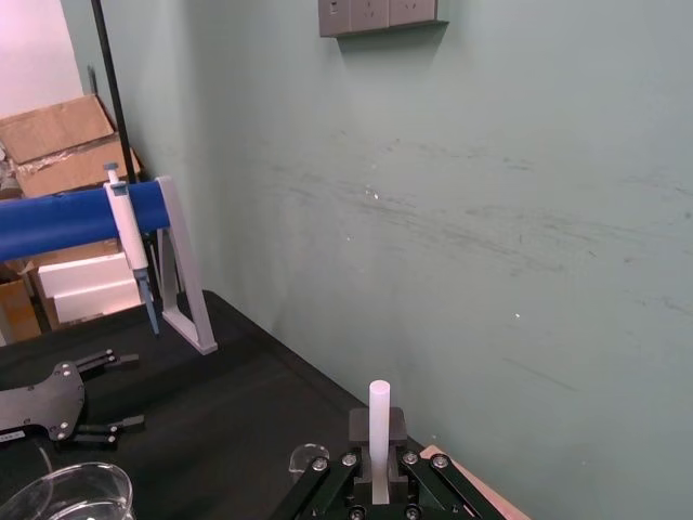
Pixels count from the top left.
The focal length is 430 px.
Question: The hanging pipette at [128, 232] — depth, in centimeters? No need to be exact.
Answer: The depth is 58 centimeters.

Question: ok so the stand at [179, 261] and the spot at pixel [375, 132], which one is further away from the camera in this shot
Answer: the spot at pixel [375, 132]

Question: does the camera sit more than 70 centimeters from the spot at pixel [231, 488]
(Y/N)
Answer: N

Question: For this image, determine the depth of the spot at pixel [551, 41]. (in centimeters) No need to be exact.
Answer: Around 54 centimeters.

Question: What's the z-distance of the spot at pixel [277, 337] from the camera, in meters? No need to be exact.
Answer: 1.36 meters, roughly.

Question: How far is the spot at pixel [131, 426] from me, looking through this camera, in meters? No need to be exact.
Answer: 0.41 meters from the camera.

